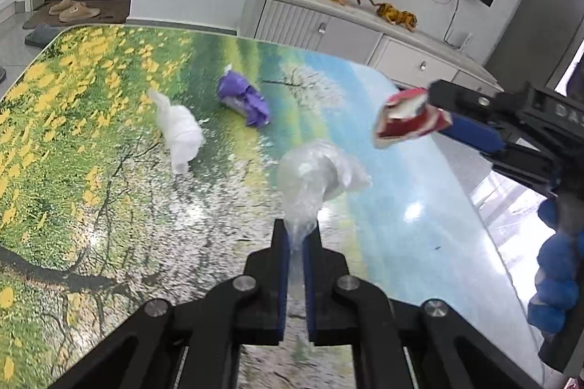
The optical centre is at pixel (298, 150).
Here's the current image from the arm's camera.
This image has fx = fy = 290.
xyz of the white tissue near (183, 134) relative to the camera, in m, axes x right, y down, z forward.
(-0.090, -0.015, 0.215)

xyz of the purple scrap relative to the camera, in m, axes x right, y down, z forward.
(-0.060, -0.061, 0.277)

